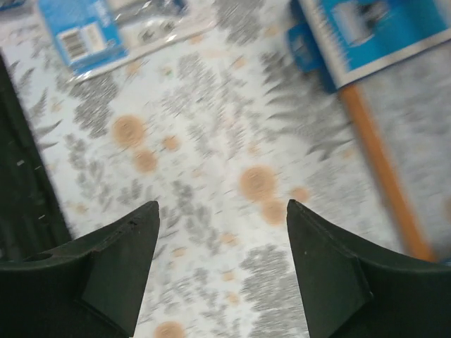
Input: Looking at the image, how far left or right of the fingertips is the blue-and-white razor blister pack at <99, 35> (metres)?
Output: left by 0.143 metres
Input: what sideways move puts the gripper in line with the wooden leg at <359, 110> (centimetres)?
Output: right by 16.0 centimetres
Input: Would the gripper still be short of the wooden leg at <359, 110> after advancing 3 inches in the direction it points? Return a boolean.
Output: true
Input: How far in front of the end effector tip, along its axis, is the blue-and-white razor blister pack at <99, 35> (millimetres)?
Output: approximately 238 millimetres
